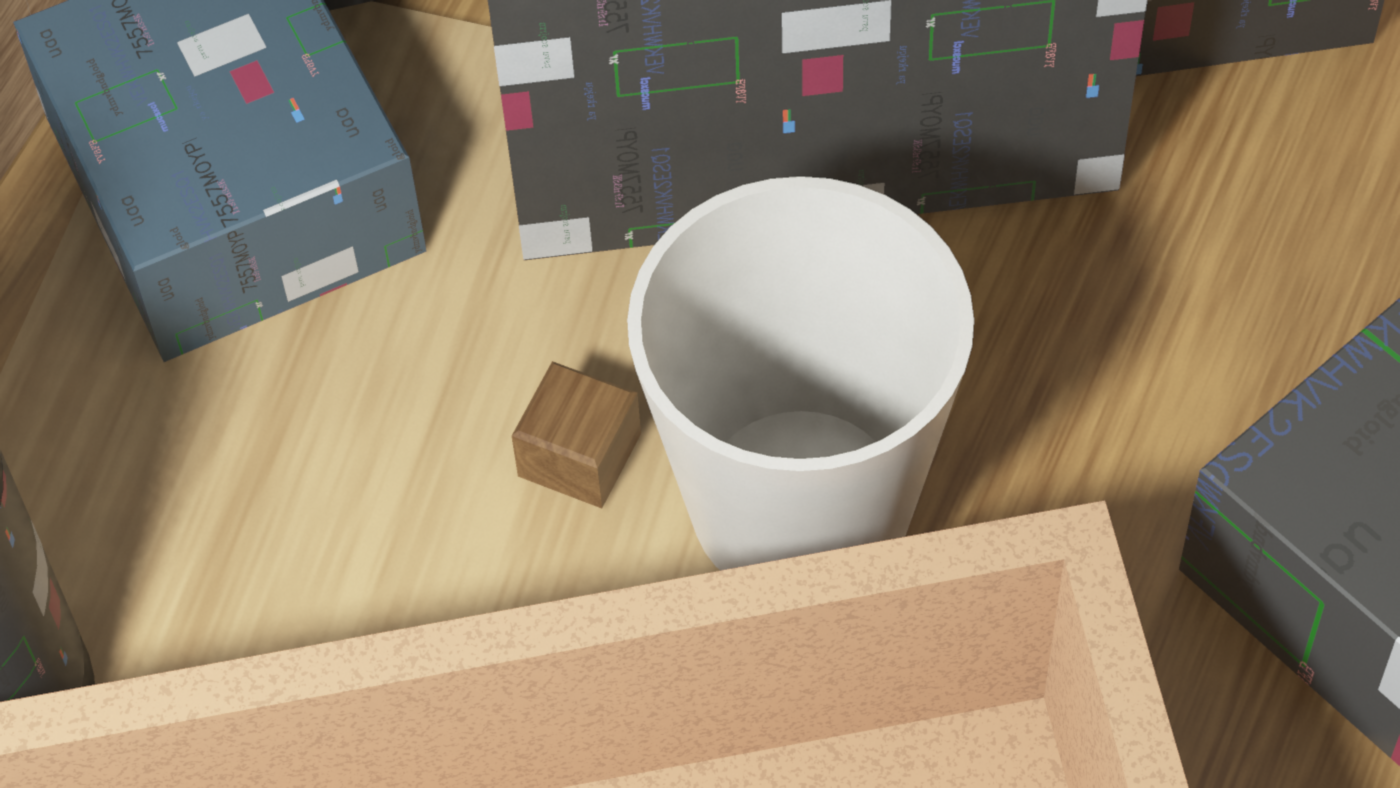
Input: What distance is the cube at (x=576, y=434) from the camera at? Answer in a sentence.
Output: The depth is 79.9cm.
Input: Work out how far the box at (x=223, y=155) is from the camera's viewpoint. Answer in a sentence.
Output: I'd estimate 81.8cm.
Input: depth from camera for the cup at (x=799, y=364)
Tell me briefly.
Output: Looks like 80.9cm.
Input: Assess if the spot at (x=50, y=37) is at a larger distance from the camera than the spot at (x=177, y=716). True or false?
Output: True
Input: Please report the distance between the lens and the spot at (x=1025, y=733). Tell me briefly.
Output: Depth: 78.0cm.
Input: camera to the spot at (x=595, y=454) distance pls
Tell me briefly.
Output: Maybe 79.6cm.
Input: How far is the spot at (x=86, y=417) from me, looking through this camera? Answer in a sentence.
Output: It's 83.3cm away.
